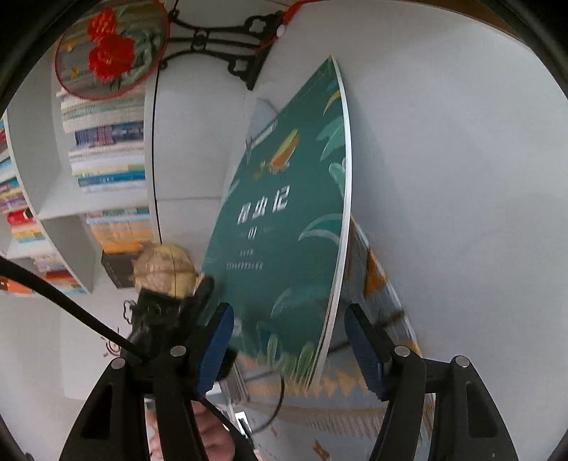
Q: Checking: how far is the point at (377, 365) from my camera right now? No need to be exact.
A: 7 centimetres
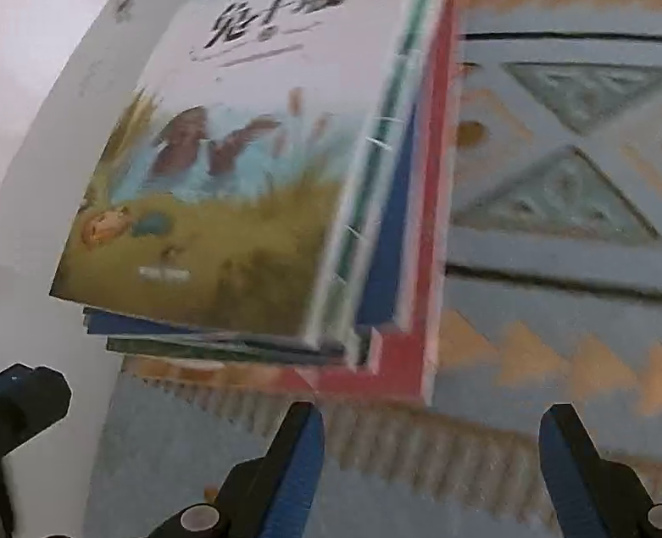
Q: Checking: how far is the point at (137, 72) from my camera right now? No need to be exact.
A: 44 centimetres
